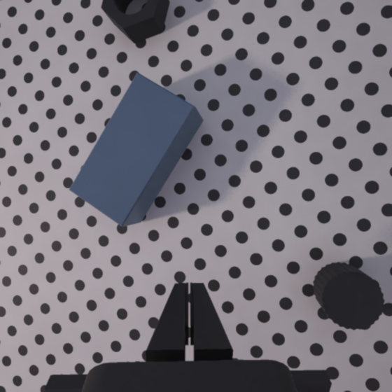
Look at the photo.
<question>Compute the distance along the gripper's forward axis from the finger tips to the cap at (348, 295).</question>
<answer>1.3 centimetres.</answer>
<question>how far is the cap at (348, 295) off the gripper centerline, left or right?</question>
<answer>9.1 centimetres to the right.</answer>
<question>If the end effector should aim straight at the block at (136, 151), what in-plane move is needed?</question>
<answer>3.1 centimetres to the left, 5.5 centimetres up.</answer>
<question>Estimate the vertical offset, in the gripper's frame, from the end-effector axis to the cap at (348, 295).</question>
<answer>1.7 centimetres down.</answer>
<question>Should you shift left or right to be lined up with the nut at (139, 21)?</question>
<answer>Left.</answer>
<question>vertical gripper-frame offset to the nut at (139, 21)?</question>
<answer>12.9 centimetres up.</answer>
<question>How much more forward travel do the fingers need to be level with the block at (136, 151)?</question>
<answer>6.2 centimetres.</answer>
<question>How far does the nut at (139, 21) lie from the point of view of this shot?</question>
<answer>20.0 centimetres.</answer>
